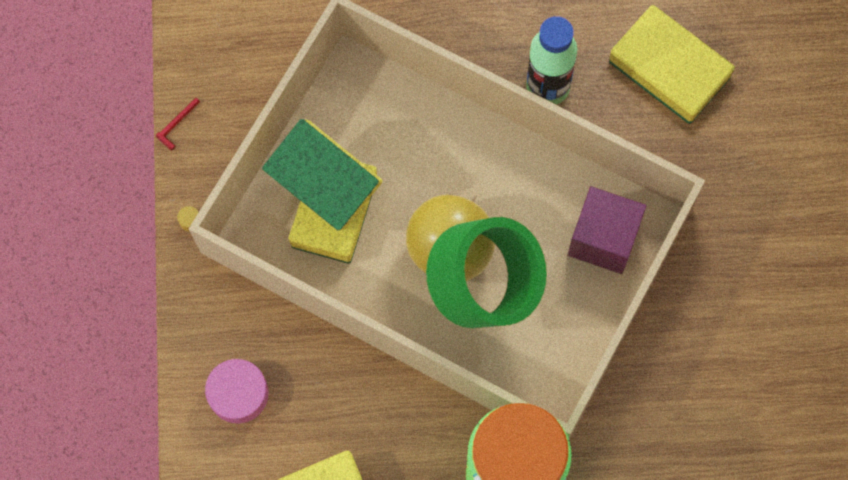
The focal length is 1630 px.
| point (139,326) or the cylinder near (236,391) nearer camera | cylinder near (236,391) |
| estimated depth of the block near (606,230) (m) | 1.45 |
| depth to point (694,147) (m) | 1.54 |
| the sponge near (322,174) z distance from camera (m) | 1.45 |
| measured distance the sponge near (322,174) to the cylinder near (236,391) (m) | 0.21 |
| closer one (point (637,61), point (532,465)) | point (532,465) |
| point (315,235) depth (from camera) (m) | 1.48 |
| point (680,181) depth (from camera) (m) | 1.46 |
